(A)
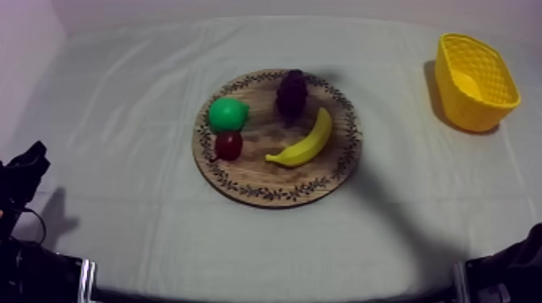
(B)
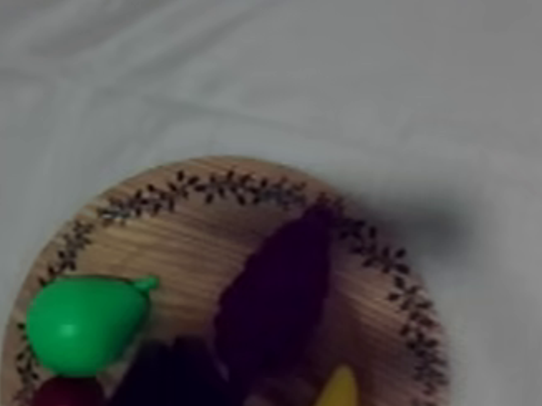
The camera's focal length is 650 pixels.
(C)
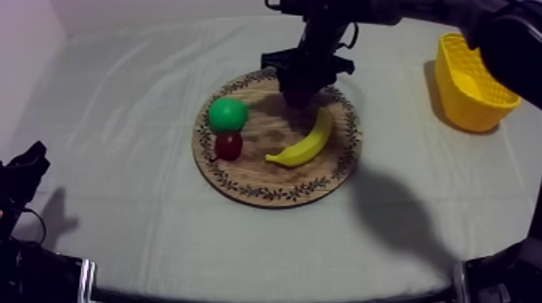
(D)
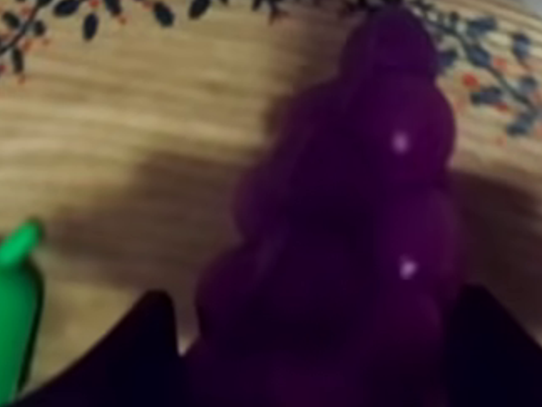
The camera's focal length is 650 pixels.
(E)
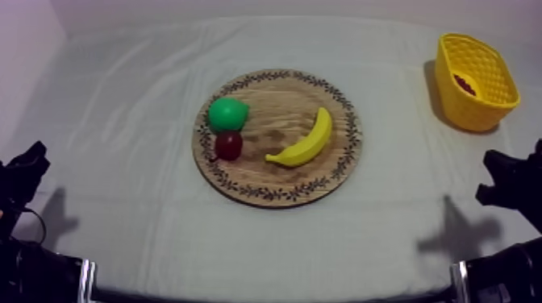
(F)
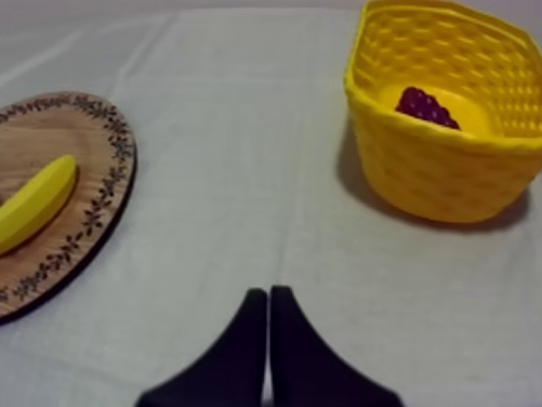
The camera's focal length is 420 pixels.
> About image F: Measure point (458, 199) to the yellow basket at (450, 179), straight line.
The real-world distance between point (458, 199) and the yellow basket at (450, 179) is approximately 2.5 centimeters.
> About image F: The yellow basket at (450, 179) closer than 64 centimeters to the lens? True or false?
true
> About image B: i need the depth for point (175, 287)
The camera is separated from point (175, 287) by 43.6 centimeters.
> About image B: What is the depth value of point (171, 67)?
The distance from the camera to point (171, 67) is 47.9 centimeters.
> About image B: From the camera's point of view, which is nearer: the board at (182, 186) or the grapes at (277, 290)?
Of the board at (182, 186) and the grapes at (277, 290), the one in front from the camera's view is the grapes.
